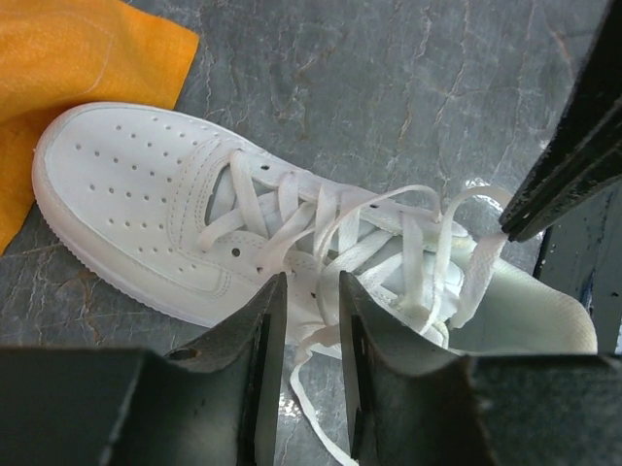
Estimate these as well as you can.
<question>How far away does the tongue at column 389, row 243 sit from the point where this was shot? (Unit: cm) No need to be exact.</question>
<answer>16 centimetres</answer>
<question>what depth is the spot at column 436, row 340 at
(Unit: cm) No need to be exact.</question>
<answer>15 centimetres</answer>
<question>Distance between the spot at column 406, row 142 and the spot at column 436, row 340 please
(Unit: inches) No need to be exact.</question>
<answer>7 inches</answer>
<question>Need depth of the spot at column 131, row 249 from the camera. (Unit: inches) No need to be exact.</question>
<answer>7 inches</answer>
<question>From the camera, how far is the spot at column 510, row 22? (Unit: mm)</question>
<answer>340 millimetres</answer>
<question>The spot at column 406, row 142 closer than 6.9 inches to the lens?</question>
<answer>no</answer>
